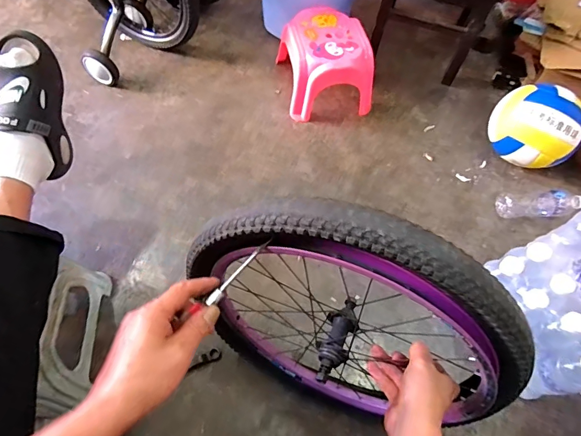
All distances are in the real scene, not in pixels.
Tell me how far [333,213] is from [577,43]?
1.090 meters

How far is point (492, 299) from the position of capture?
1.413 feet

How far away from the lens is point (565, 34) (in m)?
1.096

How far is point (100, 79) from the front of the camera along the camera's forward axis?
3.691ft

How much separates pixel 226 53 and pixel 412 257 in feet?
3.507

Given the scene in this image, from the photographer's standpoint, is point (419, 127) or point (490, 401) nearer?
point (490, 401)

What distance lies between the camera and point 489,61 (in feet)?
4.320

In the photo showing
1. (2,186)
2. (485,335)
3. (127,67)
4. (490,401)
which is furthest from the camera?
(127,67)

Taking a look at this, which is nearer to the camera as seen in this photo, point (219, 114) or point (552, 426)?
point (552, 426)

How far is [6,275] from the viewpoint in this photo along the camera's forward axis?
23.34 inches

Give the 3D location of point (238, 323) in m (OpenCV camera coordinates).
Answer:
(-0.093, 0.185, 0.730)

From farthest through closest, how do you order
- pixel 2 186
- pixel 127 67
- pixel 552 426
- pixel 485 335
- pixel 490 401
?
pixel 127 67 > pixel 552 426 > pixel 2 186 > pixel 490 401 > pixel 485 335

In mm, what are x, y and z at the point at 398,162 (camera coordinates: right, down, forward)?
(286, -149, 1080)

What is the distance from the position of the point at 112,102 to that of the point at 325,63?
24.51 inches

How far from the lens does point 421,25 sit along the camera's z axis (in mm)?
1367

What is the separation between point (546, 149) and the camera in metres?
0.957

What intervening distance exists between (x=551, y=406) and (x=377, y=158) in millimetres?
645

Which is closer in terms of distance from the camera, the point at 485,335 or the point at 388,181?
the point at 485,335

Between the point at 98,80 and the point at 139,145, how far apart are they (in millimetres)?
256

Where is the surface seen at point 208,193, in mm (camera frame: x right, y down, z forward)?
(-204, -63, 1000)

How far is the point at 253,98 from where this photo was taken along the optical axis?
3.833 ft

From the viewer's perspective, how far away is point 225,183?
1.021 m

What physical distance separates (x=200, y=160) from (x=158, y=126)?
171mm
